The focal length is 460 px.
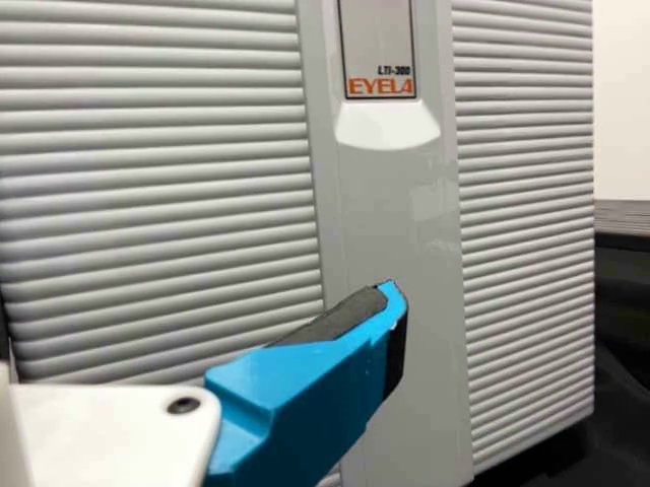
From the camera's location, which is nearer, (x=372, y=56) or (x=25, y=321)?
(x=25, y=321)

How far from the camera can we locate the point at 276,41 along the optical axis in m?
0.20

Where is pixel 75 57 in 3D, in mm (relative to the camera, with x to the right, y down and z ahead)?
(-89, -66, 166)

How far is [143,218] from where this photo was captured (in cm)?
18.1

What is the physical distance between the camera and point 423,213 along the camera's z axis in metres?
0.23

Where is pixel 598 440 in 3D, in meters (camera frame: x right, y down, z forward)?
(0.197, 0.144, 0.327)

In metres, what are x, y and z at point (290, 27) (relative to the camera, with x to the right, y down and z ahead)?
(-0.013, -0.091, 0.197)

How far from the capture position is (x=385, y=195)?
8.75 inches

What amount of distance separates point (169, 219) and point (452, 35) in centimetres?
16.8

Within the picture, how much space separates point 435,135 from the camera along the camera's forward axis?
23.2 cm

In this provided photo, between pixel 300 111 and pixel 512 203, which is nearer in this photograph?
pixel 300 111

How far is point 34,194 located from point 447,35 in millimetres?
199

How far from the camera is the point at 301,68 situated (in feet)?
0.66

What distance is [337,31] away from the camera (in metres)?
0.21

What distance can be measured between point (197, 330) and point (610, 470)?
0.29 meters

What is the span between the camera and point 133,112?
176mm

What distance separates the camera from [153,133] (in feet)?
0.59

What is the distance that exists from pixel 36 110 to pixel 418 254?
0.575 ft

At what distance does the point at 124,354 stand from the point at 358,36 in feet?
0.56

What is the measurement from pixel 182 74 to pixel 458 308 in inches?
6.99

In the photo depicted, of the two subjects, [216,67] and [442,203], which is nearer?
[216,67]
